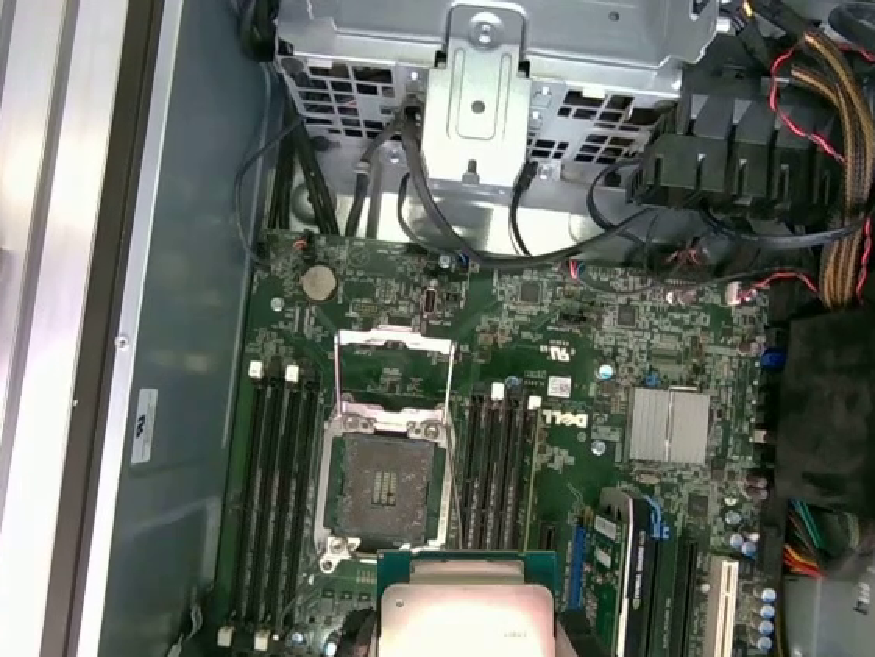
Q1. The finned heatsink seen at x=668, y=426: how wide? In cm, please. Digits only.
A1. 4.4

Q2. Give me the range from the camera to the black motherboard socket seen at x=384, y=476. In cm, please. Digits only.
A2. 35.5

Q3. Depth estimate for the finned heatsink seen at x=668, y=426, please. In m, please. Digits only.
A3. 0.351

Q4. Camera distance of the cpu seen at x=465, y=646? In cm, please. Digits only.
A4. 14.7

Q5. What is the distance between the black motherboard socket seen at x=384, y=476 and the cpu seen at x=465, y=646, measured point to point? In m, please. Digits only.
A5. 0.211

